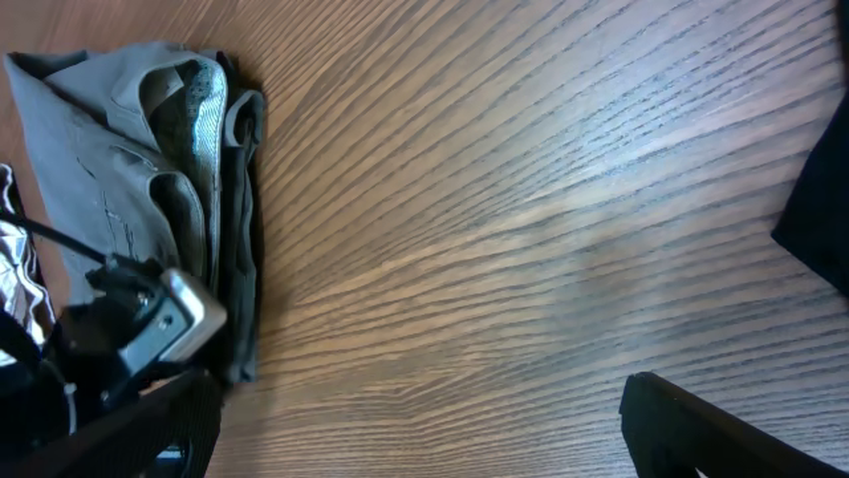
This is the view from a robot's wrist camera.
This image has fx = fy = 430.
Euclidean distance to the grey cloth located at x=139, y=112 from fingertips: 0.26 m
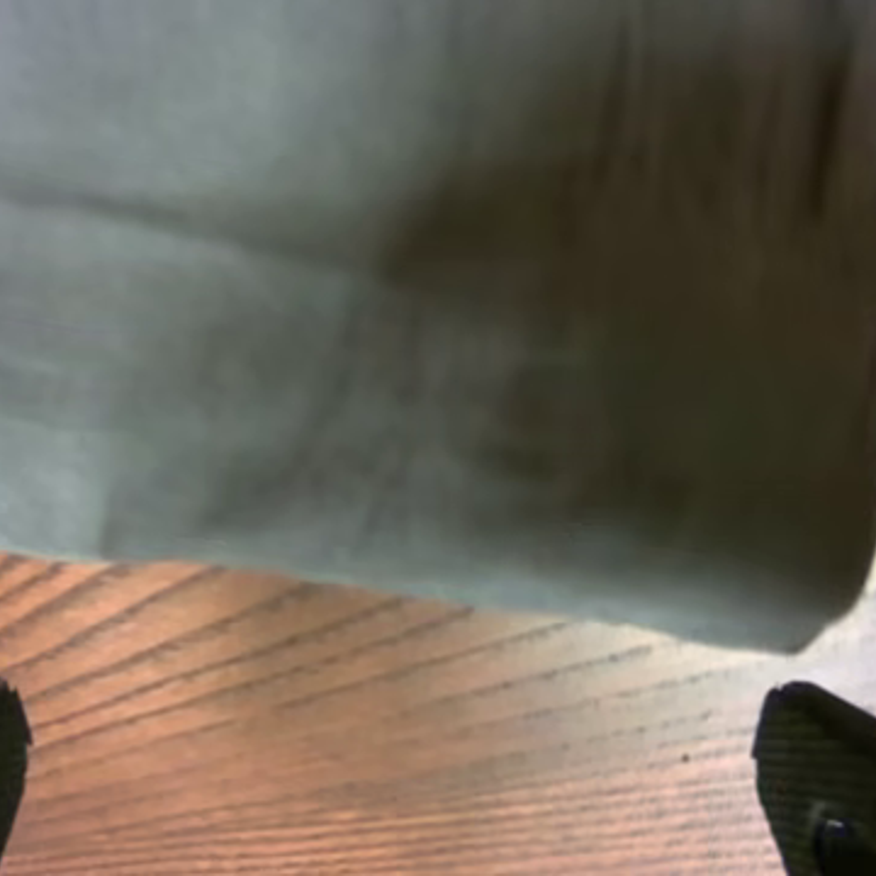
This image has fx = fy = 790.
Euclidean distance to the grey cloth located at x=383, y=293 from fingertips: 0.05 m
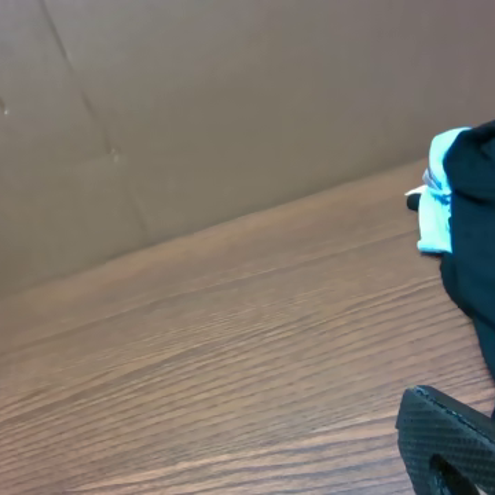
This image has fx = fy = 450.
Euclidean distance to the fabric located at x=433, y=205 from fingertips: 0.45 m
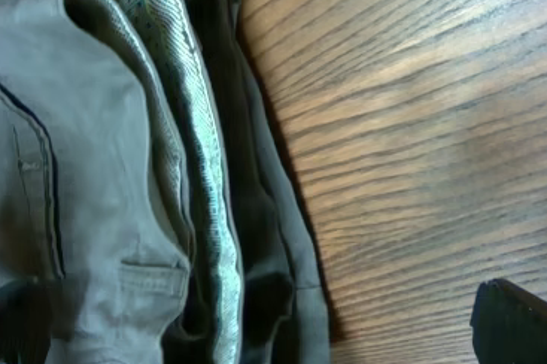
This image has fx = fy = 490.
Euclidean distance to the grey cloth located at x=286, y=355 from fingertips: 0.17 m
